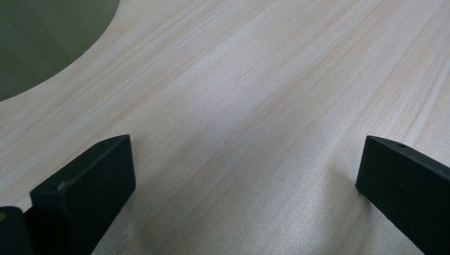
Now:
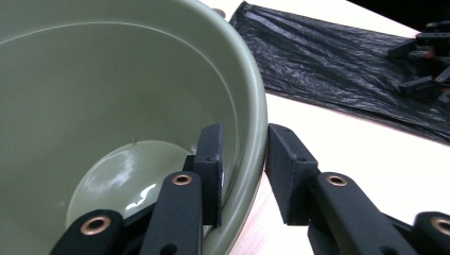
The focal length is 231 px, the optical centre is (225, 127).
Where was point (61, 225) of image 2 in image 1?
out of view
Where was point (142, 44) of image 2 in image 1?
out of view
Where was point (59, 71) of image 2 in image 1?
out of view
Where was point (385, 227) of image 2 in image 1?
on the gripper
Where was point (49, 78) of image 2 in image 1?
out of view
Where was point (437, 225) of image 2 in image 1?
on the gripper
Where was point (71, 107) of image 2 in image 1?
out of view
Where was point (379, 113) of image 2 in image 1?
out of view
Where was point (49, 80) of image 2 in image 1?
out of view
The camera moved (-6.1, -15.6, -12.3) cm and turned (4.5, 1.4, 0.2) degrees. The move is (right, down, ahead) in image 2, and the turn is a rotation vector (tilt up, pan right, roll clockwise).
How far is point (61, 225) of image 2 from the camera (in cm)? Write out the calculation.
In image 1: out of view, so can't triangulate
Depth by eye ≈ 20.5 cm
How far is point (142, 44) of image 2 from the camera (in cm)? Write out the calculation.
In image 1: out of view, so can't triangulate
Depth by eye ≈ 19.4 cm
